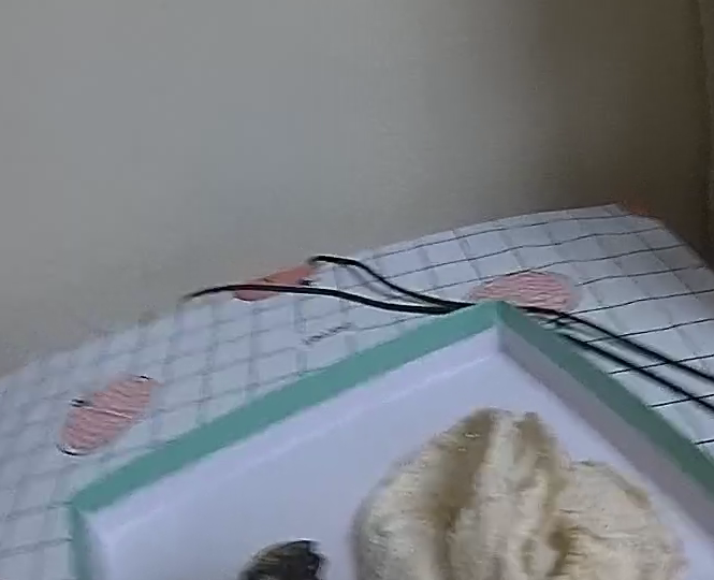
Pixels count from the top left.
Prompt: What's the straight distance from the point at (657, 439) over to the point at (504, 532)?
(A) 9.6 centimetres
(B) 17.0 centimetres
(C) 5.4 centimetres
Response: A

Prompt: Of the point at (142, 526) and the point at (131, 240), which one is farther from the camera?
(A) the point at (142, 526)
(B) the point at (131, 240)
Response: B

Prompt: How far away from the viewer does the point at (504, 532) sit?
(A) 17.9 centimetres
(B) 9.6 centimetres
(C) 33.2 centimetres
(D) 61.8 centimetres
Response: A

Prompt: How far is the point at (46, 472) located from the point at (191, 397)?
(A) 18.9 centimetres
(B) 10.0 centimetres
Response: B

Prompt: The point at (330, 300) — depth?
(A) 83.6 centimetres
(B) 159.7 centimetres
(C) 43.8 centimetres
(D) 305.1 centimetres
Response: C

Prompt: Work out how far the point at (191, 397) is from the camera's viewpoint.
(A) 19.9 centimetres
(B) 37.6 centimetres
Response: B

